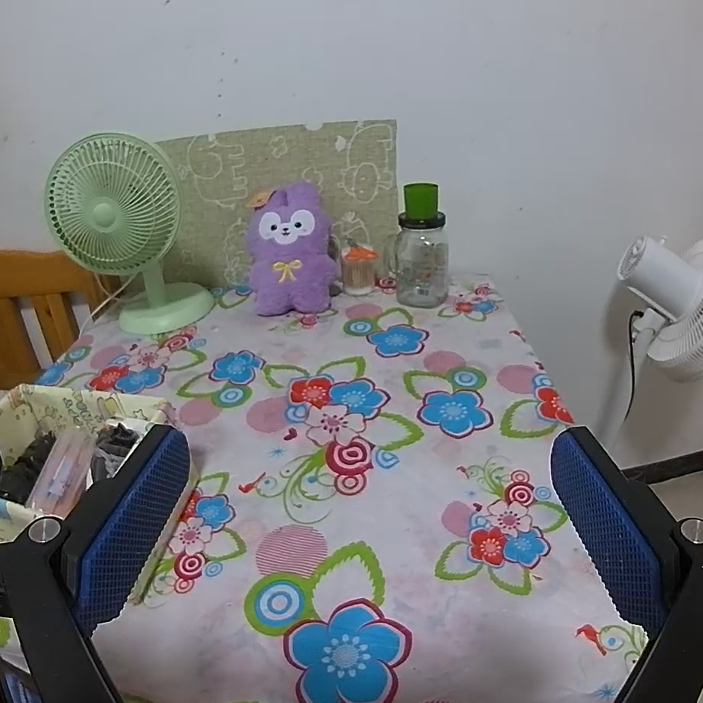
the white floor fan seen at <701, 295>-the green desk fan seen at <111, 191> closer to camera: The green desk fan.
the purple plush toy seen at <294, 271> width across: 125 mm.
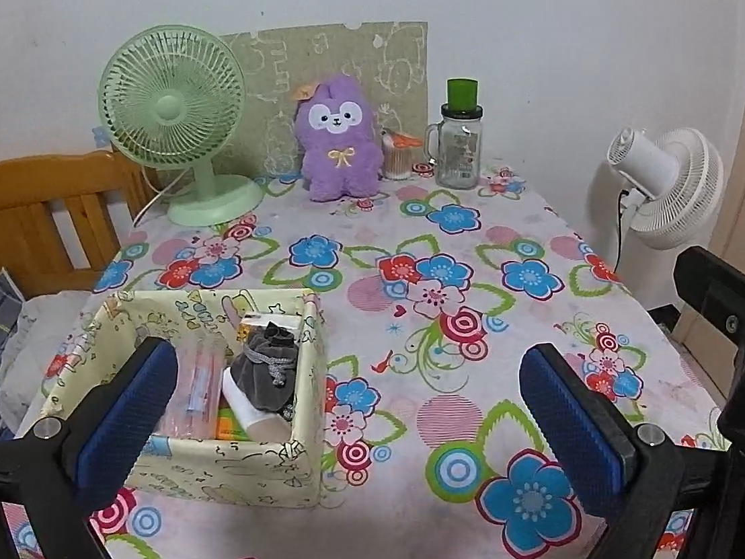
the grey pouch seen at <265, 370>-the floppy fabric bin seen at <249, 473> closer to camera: The floppy fabric bin.
